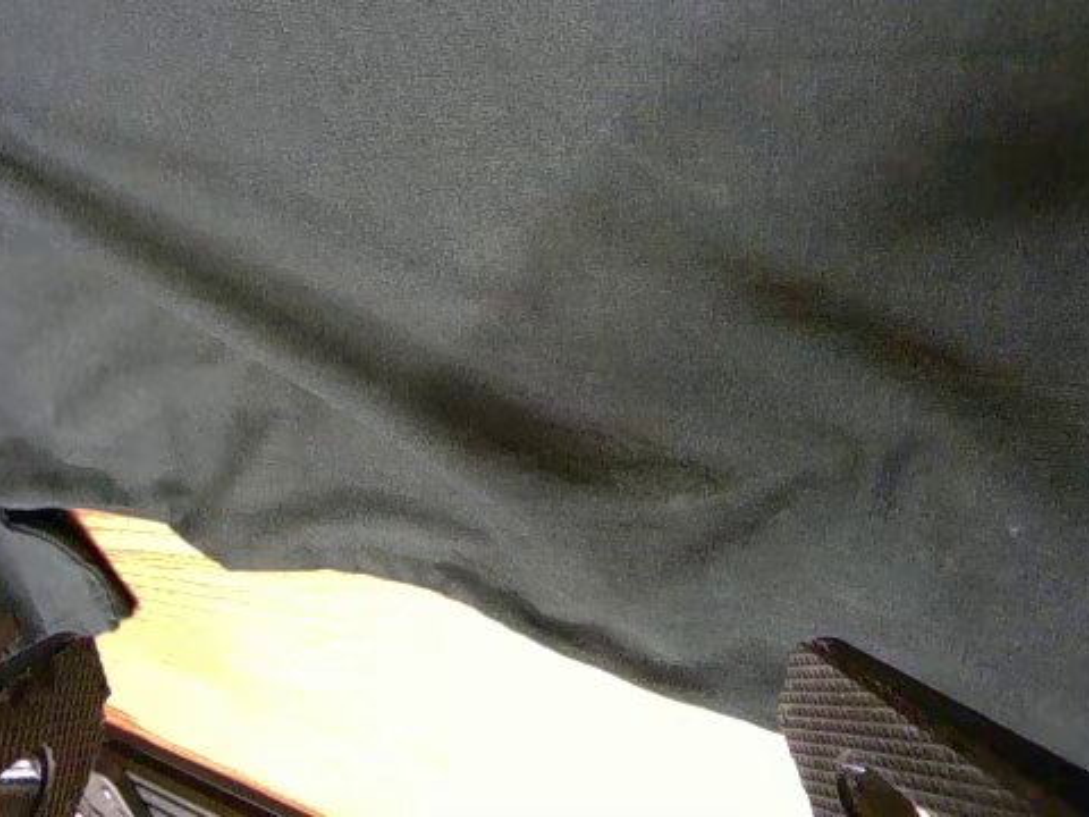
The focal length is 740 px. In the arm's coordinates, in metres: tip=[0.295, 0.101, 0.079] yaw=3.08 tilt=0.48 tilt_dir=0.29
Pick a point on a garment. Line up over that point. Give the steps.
Garment: at (613, 316)
Spot straight below the gripper: (624, 364)
Gap right in the picture ≈ -0.005 m
Gap up in the picture ≈ 0.010 m
Picture right, in the arm's axes = (cos(yaw), sin(yaw)) = (cos(3.08), sin(3.08)) = (-0.998, 0.062)
Picture up, in the arm's axes = (-sin(yaw), cos(yaw)) = (-0.062, -0.998)
Move = gap right × picture right + gap up × picture up = -0.005 × (-0.998, 0.062) + 0.010 × (-0.062, -0.998) = (0.004, -0.010) m
Goal = tip + move = (0.295, 0.101) + (0.004, -0.010) = (0.299, 0.091) m
Length of the move = √(0.004² + (-0.010)²) = 0.011 m
Lined up already (within 0.02 m)? 0.011 < 0.02, so yes
